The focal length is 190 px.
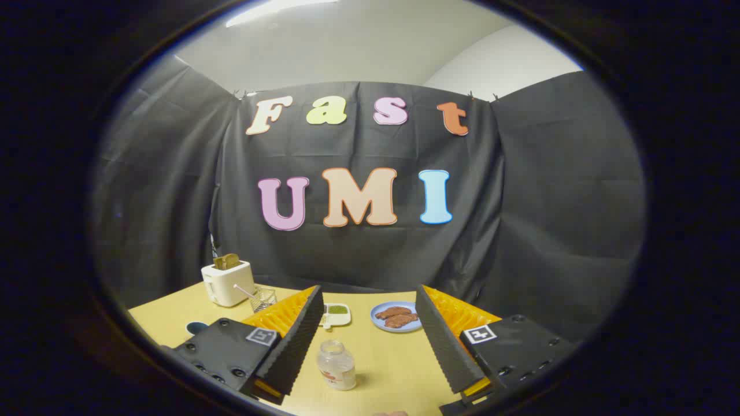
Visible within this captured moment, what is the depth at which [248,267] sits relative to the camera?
64.9 centimetres

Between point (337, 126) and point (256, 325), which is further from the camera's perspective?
point (337, 126)

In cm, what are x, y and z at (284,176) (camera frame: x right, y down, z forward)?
(-47.7, -23.7, 90.9)

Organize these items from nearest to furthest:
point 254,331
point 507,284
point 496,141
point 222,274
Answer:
point 254,331 < point 222,274 < point 507,284 < point 496,141

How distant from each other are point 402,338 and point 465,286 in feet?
1.767

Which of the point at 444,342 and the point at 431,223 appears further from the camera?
the point at 431,223

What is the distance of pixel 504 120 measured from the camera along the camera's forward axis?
74.9 centimetres

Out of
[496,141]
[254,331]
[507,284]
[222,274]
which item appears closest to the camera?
[254,331]

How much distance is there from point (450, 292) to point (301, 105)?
146.0 centimetres

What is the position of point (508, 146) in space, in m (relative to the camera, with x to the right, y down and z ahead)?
(0.722, -0.426, 0.767)

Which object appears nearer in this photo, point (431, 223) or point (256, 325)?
point (256, 325)

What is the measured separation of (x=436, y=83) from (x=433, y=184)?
1.239 metres

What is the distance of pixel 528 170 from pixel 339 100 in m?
1.091

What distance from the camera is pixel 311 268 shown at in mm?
923

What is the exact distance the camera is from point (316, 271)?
3.024ft

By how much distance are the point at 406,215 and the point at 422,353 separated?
0.678 metres

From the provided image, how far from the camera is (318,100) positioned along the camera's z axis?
2.894 feet

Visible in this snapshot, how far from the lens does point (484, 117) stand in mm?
834

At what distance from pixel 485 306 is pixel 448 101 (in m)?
1.376

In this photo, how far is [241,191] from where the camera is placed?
91.7 centimetres

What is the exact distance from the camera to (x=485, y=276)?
2.825 ft

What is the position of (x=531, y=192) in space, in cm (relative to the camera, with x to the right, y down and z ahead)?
(73.3, -12.2, 65.2)

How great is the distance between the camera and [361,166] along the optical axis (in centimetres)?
89.1
